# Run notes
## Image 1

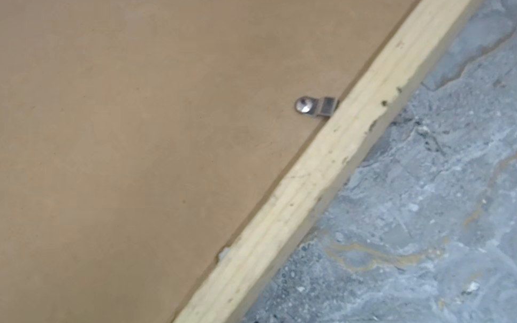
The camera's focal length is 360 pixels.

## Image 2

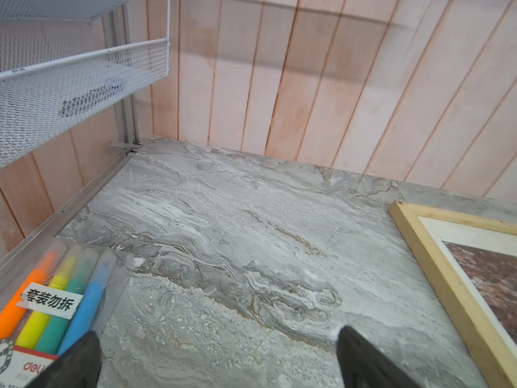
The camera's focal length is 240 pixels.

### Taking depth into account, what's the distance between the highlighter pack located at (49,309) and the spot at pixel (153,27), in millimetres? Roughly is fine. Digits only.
426

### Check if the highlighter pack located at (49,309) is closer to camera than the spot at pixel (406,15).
yes

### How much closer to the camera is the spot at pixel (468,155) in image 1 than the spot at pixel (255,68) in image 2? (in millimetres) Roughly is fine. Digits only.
275

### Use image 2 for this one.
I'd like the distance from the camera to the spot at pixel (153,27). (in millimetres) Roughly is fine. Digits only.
400

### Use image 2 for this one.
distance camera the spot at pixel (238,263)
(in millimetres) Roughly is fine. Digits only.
277

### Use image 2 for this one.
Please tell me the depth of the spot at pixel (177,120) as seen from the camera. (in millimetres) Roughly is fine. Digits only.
481

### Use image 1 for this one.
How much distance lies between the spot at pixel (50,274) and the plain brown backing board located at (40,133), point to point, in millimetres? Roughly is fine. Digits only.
68

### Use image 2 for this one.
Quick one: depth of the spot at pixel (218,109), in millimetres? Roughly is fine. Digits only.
470

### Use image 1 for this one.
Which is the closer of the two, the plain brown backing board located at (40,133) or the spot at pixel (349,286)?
spot at pixel (349,286)

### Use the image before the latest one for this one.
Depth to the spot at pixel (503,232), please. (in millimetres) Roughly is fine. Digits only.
147

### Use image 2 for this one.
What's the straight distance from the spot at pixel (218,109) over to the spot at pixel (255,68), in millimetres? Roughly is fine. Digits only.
97

